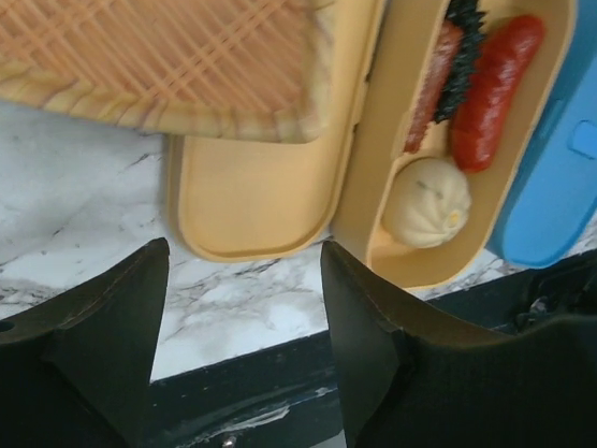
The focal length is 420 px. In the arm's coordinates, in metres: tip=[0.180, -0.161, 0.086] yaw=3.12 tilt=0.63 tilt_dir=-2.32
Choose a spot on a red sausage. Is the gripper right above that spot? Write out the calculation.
Red sausage: at (509, 51)
Going straight down, the gripper lands at: (188, 183)
Error right in the image: about 0.185 m
Error up in the image: about 0.057 m
Image right, in the arm's axes = (cos(yaw), sin(yaw)) = (cos(3.12), sin(3.12)) = (-1.000, 0.022)
Image up, in the arm's axes = (-sin(yaw), cos(yaw)) = (-0.022, -1.000)
Move = error right * image right + error up * image up = 0.185 * (-1.000, 0.022) + 0.057 * (-0.022, -1.000) = (-0.186, -0.053) m
Goal = tip + move = (0.180, -0.161) + (-0.186, -0.053) = (-0.006, -0.214) m
Distance to move = sqrt((-0.186)^2 + (-0.053)^2) = 0.193 m
Lined up (within 0.02 m)? 0.193 >= 0.02, so no
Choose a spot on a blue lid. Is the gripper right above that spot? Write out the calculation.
Blue lid: at (556, 190)
Going straight down, the gripper lands at: (188, 183)
Error right in the image: about 0.240 m
Error up in the image: about -0.033 m
Image right, in the arm's axes = (cos(yaw), sin(yaw)) = (cos(3.12), sin(3.12)) = (-1.000, 0.022)
Image up, in the arm's axes = (-sin(yaw), cos(yaw)) = (-0.022, -1.000)
Move = error right * image right + error up * image up = 0.240 * (-1.000, 0.022) + (-0.033) * (-0.022, -1.000) = (-0.239, 0.038) m
Goal = tip + move = (0.180, -0.161) + (-0.239, 0.038) = (-0.059, -0.123) m
Distance to move = sqrt((-0.239)^2 + 0.038^2) = 0.242 m
Lined up (within 0.02 m)? 0.242 >= 0.02, so no
